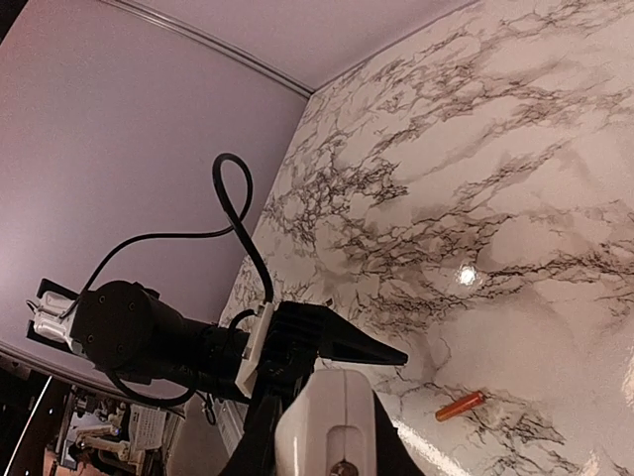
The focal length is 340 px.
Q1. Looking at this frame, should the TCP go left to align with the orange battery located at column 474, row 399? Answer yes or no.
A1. no

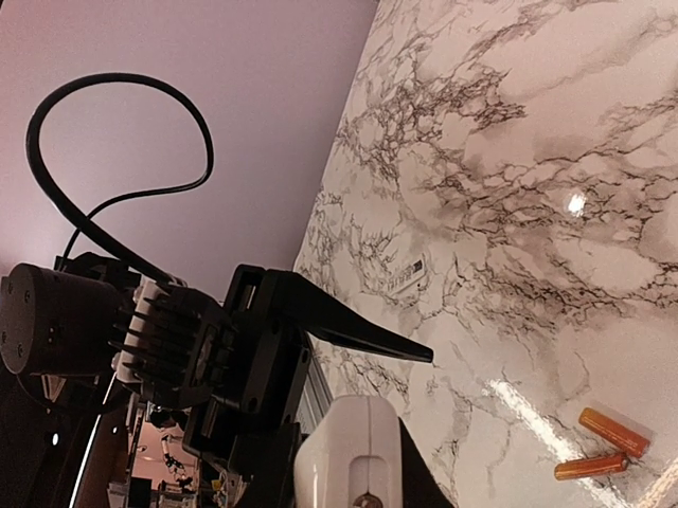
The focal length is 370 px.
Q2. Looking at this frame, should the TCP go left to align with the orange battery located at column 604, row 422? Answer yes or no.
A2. no

